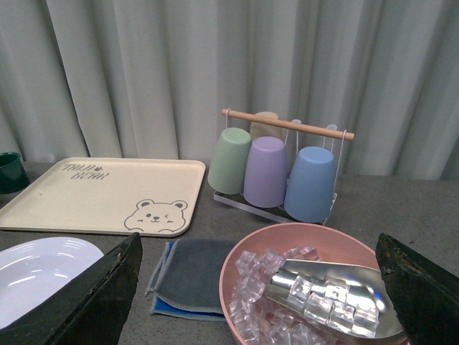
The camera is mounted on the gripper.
What is the depth gap between the gripper fingertips and the metal scoop at [344, 287], along the approach direction only? Answer in centimeters. Tell me briefly.

13.2 centimetres along the approach axis.

Need to align with the metal scoop at [344, 287]: what's my horizontal and vertical correction? Answer in centimeters. Answer in a sentence.

It needs 11.7 centimetres right and 19.1 centimetres down.

